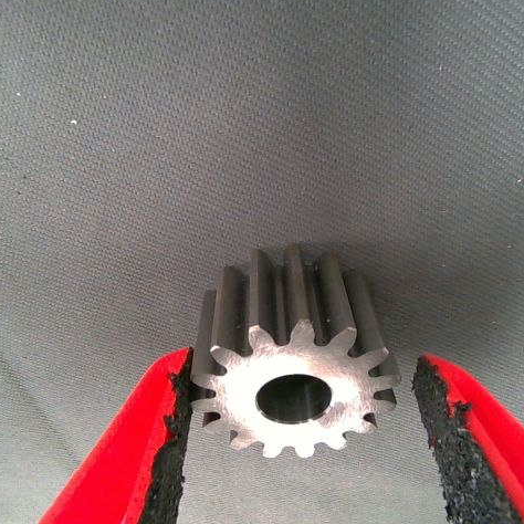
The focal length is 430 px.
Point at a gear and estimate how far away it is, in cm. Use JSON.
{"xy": [295, 369], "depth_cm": 7.9}
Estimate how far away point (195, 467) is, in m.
0.141
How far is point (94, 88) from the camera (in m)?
0.075
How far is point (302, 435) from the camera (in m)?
0.090
